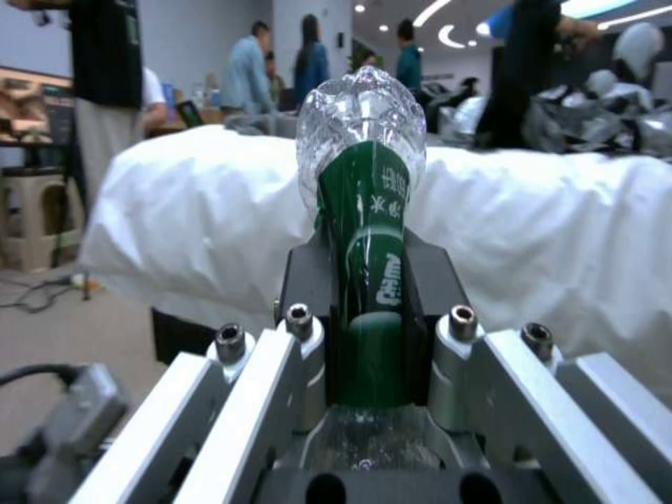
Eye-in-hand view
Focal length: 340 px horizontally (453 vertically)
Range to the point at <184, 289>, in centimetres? 42.4
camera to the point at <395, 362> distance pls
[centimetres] 9.7
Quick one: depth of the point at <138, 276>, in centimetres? 45.2
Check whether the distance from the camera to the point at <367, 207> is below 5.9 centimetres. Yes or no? no
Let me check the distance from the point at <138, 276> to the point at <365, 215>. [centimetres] 44.0
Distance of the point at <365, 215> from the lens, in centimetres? 10.6
